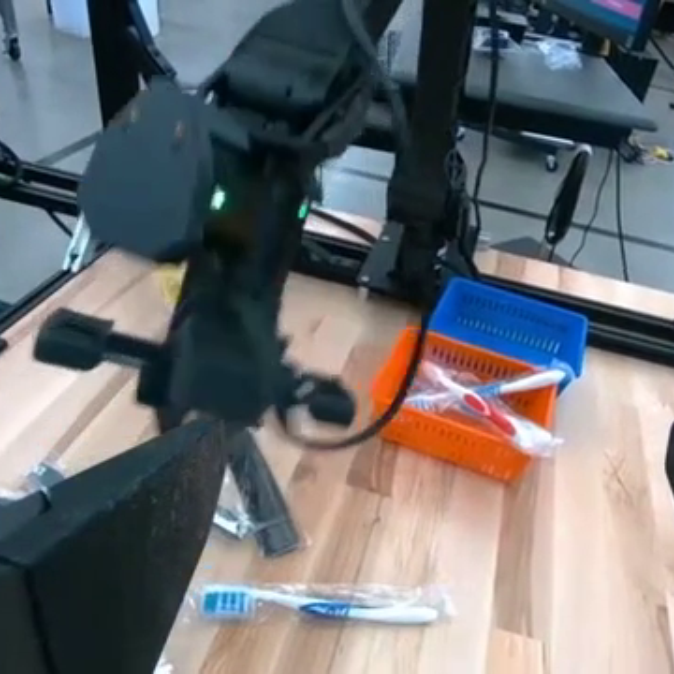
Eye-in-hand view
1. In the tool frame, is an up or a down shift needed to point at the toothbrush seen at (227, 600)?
down
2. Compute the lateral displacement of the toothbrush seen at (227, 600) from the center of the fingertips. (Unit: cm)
left by 12.0cm
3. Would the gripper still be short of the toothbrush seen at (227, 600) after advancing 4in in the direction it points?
yes
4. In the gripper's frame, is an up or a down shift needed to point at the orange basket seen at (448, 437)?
down
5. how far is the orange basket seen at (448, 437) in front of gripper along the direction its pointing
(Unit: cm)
35.7cm
